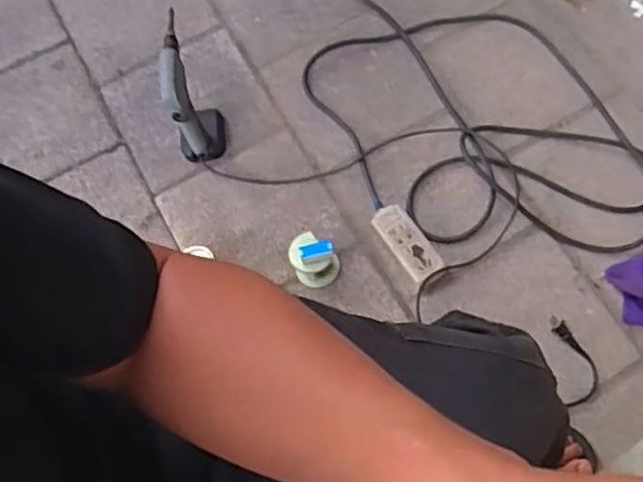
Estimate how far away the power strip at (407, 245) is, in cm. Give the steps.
Edges: (380, 208), (430, 274)
Real size ≈ 12.5 cm
Apparent size = √((430 − 380)² + (274 − 208)²) = 83 px
Focal length ≈ 690 px
Distance = focal length × real size ÷ apparent size = 690 × 12.5 ÷ 83 = 103.9 cm
